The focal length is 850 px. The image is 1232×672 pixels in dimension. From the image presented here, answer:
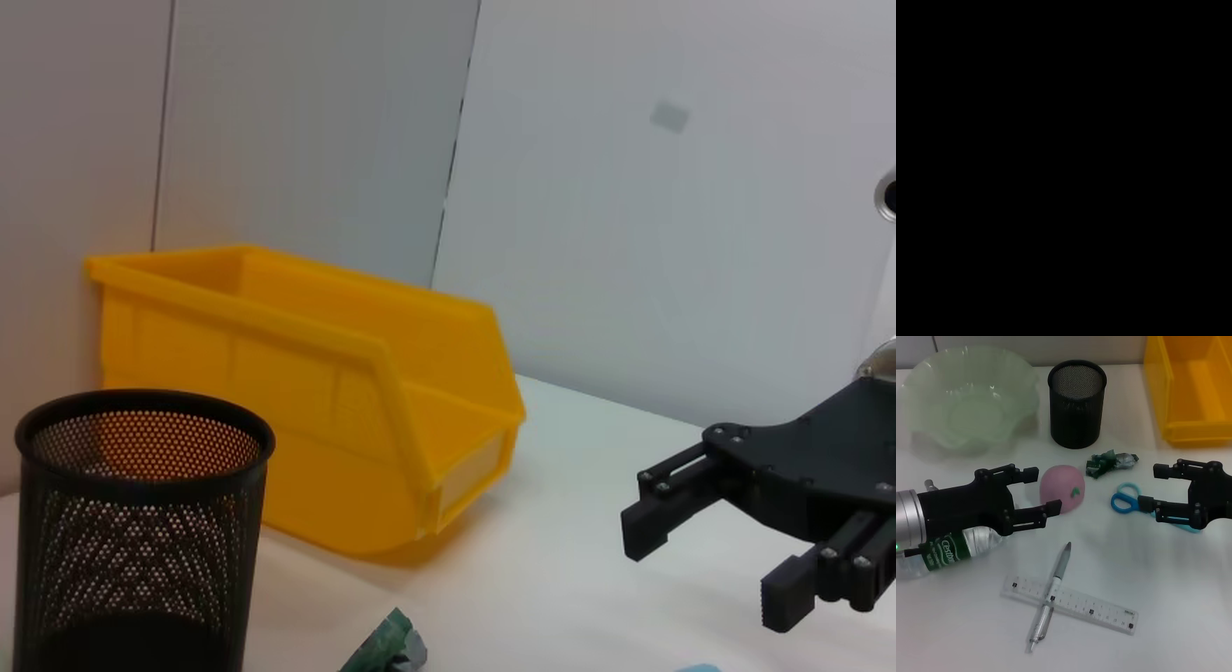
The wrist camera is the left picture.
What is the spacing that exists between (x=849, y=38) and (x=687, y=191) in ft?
0.563

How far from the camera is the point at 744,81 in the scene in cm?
73.5

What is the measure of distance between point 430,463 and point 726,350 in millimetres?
461

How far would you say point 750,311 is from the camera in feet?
2.496

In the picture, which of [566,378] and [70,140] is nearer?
[70,140]

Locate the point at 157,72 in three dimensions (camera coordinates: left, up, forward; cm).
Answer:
(15.4, 14.7, 47.3)

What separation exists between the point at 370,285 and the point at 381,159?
223 mm

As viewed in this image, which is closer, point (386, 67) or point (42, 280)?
point (42, 280)

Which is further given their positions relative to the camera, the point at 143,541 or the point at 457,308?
the point at 457,308

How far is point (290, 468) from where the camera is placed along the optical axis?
17.01 inches

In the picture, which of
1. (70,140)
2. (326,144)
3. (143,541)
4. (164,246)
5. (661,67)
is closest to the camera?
(143,541)

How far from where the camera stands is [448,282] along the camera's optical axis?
0.872 meters

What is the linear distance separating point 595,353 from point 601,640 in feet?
1.449

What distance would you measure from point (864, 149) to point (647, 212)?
180 mm

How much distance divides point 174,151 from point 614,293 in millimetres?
448

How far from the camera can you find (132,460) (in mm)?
331

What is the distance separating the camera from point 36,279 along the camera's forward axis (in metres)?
0.433

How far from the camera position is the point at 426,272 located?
0.867 metres

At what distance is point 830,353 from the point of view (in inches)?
29.21

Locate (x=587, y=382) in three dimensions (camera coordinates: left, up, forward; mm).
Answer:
(-144, -42, 827)

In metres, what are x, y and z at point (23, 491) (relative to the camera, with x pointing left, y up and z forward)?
(0.131, -0.048, 0.271)

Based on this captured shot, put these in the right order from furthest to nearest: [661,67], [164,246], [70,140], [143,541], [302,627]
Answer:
[661,67], [164,246], [70,140], [302,627], [143,541]

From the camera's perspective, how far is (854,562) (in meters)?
0.278
